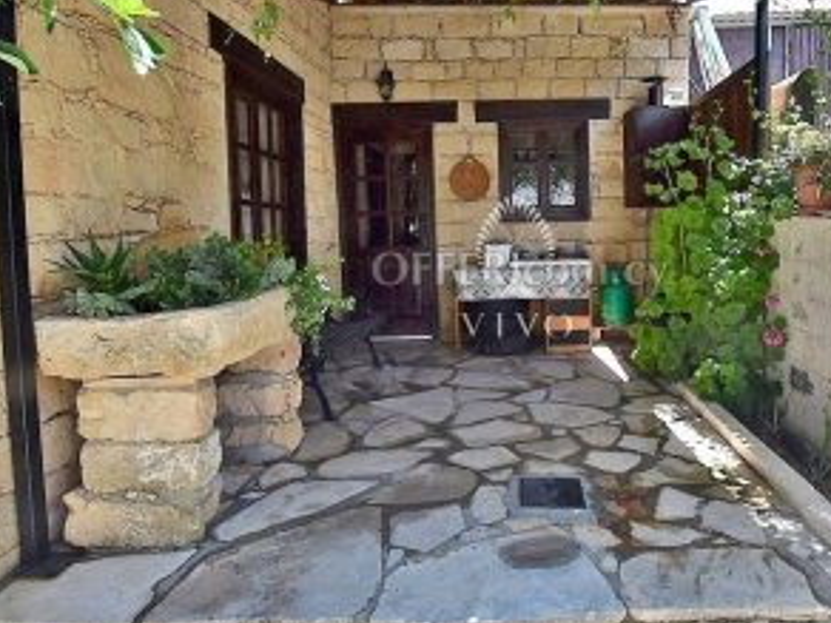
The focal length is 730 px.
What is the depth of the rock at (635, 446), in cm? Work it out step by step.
Edges: (619, 440), (657, 447)
Actual size ≈ 20.2 cm
Size in the image = √((657 − 619)² + (447 − 440)²) = 39 px
Depth = focal length × actual size ÷ size in the image = 730 × 20.2 ÷ 39 = 378.1 cm
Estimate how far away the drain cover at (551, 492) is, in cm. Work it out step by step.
Edges: (517, 492), (584, 492)
Actual size ≈ 28.8 cm
Size in the image = 584 − 517 = 67 px
Depth = focal length × actual size ÷ size in the image = 730 × 28.8 ÷ 67 = 313.8 cm
